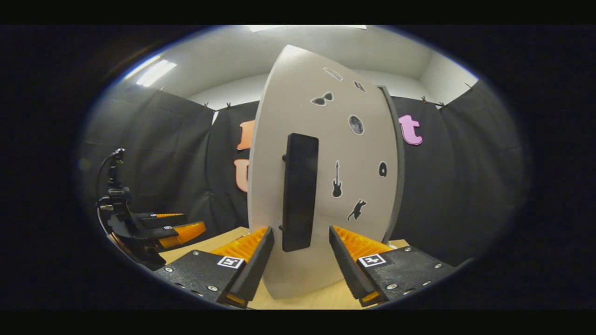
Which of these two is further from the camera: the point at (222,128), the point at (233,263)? point at (222,128)
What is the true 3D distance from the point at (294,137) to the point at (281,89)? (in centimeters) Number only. 7.9
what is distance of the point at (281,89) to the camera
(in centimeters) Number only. 13.8
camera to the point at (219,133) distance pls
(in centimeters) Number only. 81.2
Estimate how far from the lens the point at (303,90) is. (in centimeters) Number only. 15.1
